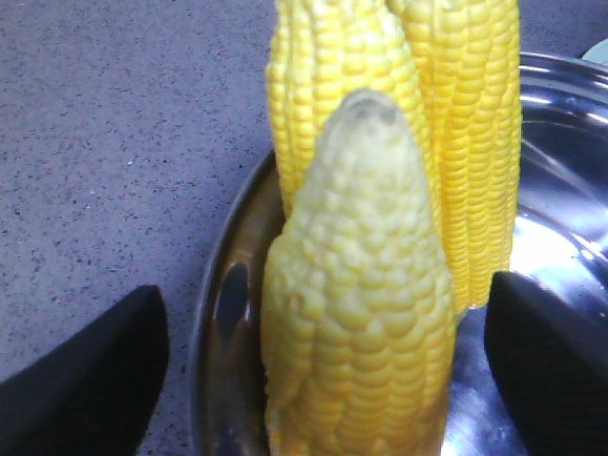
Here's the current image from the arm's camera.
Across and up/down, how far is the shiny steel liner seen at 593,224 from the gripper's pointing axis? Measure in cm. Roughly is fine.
13 cm to the right, then 4 cm down

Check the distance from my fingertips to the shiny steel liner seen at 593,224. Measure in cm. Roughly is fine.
19 cm

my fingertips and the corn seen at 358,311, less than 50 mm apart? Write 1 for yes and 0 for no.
1

